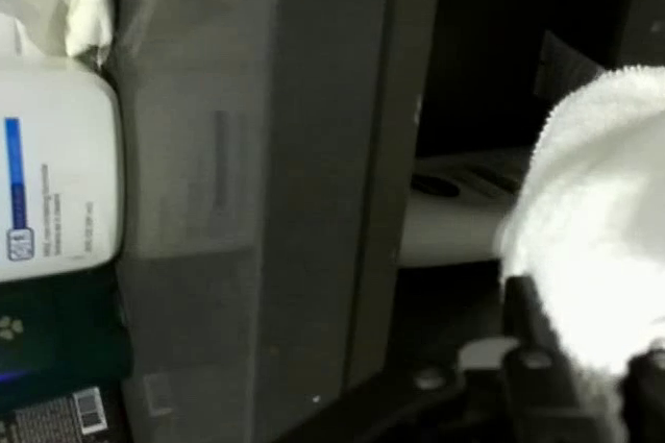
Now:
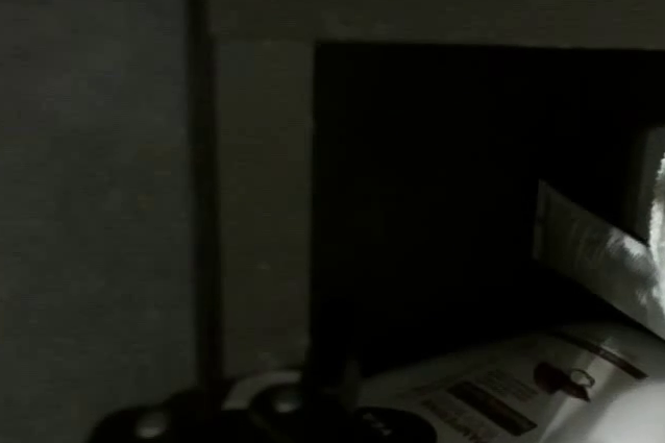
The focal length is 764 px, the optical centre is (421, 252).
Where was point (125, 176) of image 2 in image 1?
out of view
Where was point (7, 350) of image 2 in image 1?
[305, 17]
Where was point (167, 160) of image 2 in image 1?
out of view
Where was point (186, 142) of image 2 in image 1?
out of view
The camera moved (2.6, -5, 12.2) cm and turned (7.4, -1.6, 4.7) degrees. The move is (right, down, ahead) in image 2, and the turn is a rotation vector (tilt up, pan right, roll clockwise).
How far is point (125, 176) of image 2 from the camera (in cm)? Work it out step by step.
Same point in image 1: out of view, so can't triangulate
Depth by eye ≈ 11.0 cm
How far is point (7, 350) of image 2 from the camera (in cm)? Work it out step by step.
Same point in image 1: (305, 17)
Lens distortion: small
With the camera's turn undone = (305, 17) rotated by (-7.4, 1.6, -4.7) degrees = (316, 131)
Disparity in x = 316 - 7 = 309 px
Pixels from centre = 316 - 421 = -105 px
Depth = (focal length × move right - pixels from centre × move ahead) / disparity = (764 × 2.6 - (-105) × 12.2) / 309 = (1986.4 - (-1281)) / 309 = 3267.4 / 309 = 10.6 cm
